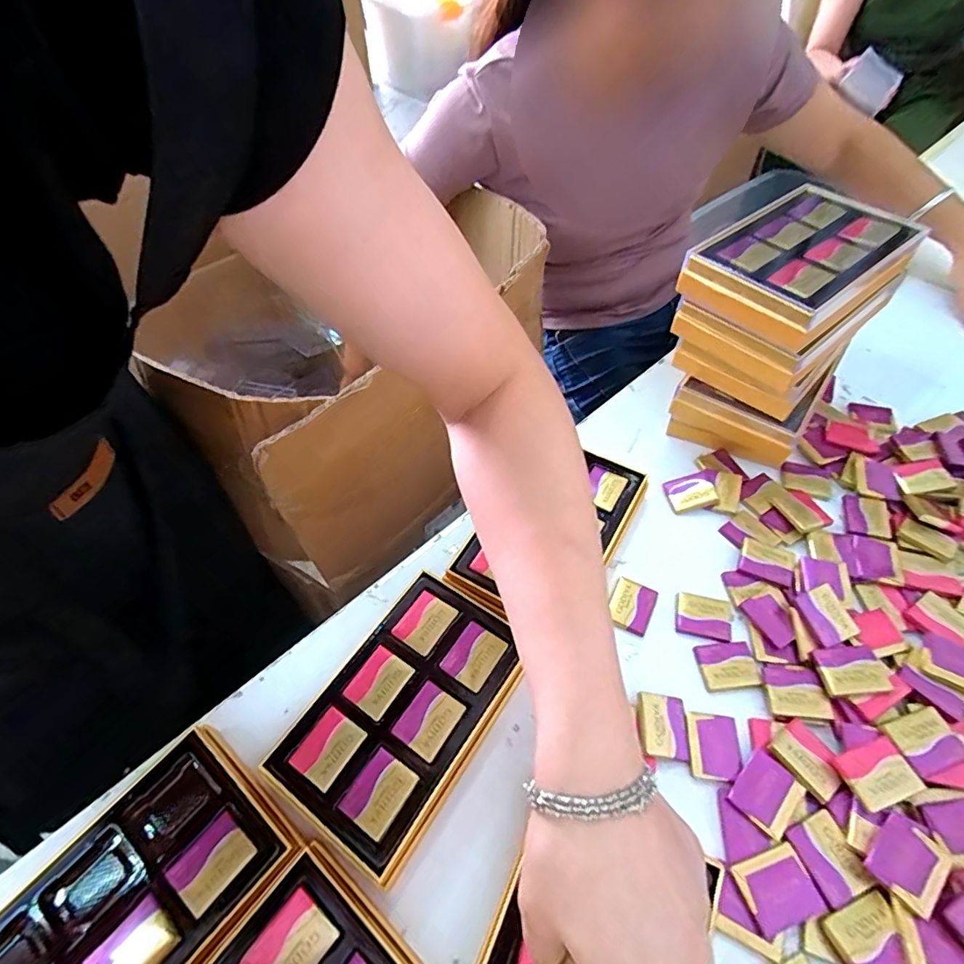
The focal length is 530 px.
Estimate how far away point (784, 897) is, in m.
0.291
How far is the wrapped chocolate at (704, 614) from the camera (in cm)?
39.8
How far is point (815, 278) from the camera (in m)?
0.387
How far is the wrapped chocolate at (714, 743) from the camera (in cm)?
34.4
